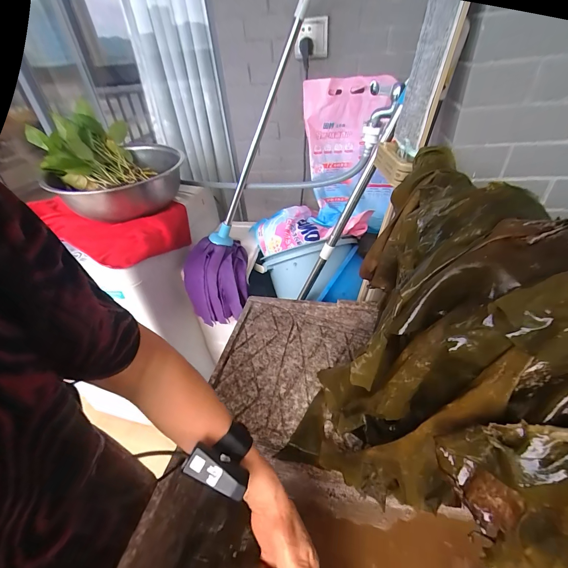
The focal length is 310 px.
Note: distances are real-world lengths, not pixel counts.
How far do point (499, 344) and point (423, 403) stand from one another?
163 millimetres

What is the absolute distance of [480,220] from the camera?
1.010 feet

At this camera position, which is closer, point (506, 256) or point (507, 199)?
point (506, 256)

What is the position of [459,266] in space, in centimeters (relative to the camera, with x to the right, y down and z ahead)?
(16.1, -1.6, 28.5)

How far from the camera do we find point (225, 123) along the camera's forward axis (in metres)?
1.05

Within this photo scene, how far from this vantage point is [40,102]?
112.3 cm

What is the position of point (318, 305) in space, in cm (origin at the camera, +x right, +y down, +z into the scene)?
(7.8, 4.8, 69.3)

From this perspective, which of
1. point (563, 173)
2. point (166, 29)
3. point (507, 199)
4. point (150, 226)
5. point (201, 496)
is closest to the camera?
point (507, 199)

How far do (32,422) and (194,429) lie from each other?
0.18 metres

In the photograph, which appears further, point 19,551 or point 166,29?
point 166,29

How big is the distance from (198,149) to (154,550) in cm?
118.7

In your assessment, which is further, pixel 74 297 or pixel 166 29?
pixel 166 29

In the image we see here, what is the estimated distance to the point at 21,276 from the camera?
0.20 m

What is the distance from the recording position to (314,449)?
1.607 feet

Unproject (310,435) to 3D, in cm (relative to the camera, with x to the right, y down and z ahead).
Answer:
(4.4, 24.7, 50.4)

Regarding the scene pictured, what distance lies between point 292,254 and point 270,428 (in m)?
0.49

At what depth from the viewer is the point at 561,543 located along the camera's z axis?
0.831ft

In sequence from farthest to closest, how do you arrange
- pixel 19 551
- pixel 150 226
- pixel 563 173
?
1. pixel 150 226
2. pixel 563 173
3. pixel 19 551

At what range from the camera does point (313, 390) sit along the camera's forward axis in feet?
1.88

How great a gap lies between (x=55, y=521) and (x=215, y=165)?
113.2 centimetres

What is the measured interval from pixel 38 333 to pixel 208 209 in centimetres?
93.6

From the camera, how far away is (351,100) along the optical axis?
2.847 ft

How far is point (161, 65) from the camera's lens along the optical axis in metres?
1.11
